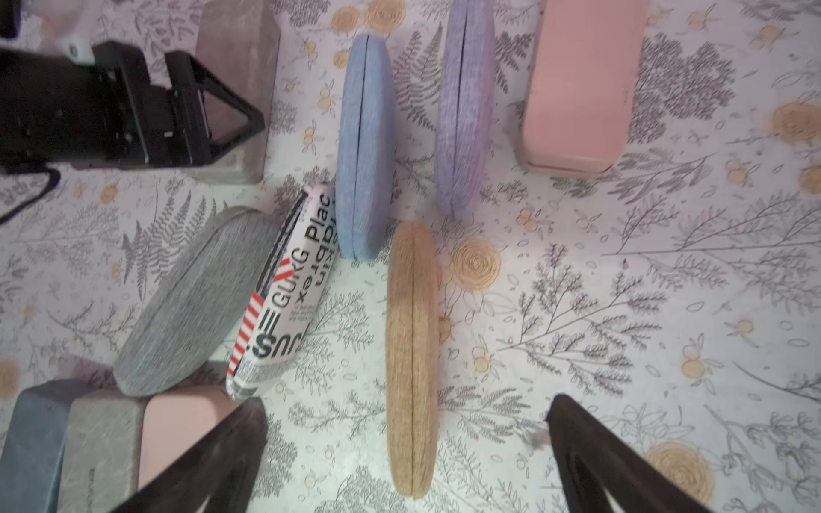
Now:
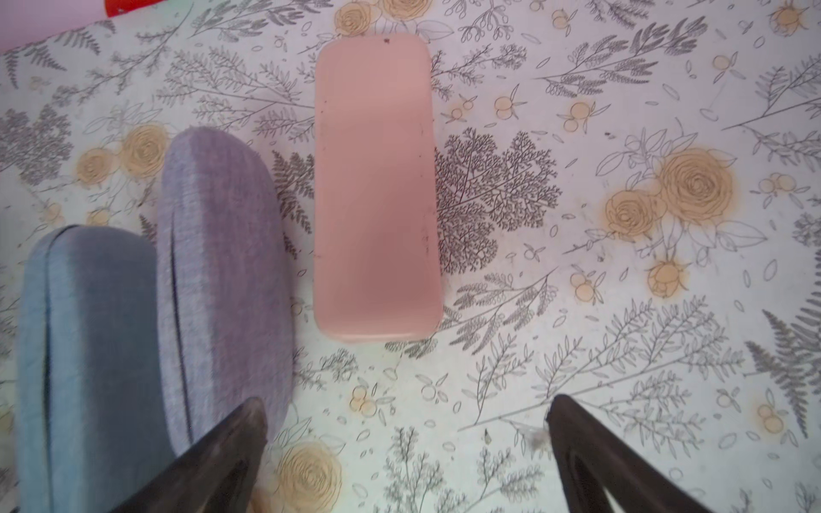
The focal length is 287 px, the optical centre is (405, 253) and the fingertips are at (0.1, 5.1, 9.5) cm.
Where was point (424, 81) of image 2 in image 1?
out of view
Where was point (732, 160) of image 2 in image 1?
out of view
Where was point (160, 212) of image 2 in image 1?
[454, 24]
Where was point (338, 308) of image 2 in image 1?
[541, 131]
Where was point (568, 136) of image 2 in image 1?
[753, 52]
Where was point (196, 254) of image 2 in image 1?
[478, 52]
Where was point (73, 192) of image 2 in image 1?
[326, 35]
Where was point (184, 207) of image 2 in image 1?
[475, 21]
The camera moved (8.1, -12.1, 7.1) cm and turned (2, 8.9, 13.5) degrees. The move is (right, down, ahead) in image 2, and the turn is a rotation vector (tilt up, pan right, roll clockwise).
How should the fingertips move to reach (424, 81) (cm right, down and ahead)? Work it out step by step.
In image 1: out of view, so can't triangulate
Depth ≈ 16.8 cm
Right of the camera ≈ 1.1 cm
Down from the camera ≈ -9.4 cm
From the fingertips = (right, down, depth) - fingertips = (1.1, -9.4, 16.8) - (0.1, 5.1, 9.5) = (1.0, -14.5, 7.3) cm
Would closing now pinch that exact spot? no
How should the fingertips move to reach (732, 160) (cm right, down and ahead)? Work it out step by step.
In image 1: out of view, so can't triangulate
Depth ≈ 19.4 cm
Right of the camera ≈ 22.2 cm
Down from the camera ≈ -5.8 cm
From the fingertips = (right, down, depth) - fingertips = (22.2, -5.8, 19.4) - (0.1, 5.1, 9.5) = (22.1, -10.9, 9.9) cm
Would closing now pinch that exact spot? no
